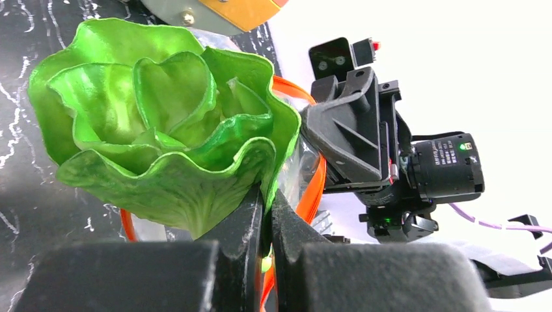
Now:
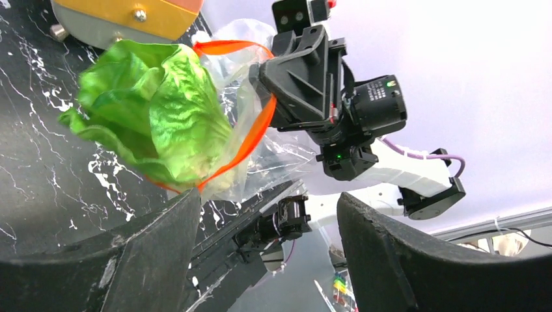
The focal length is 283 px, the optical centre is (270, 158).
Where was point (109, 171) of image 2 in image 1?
hidden
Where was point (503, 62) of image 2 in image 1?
out of view
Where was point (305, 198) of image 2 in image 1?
[348, 242]
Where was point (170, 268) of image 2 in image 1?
on the gripper
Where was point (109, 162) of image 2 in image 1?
hidden
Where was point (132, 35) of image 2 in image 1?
[203, 14]
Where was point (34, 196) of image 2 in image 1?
[53, 180]
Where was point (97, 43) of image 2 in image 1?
[161, 12]
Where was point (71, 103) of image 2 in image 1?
hidden
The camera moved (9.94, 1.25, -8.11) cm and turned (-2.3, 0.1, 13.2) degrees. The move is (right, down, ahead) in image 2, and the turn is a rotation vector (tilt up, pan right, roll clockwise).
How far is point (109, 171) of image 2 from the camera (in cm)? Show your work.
Match in image 1: hidden, so can't triangulate
Depth ≈ 46.9 cm
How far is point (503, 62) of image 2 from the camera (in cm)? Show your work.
Match in image 1: out of view, so can't triangulate
Depth ≈ 61.0 cm
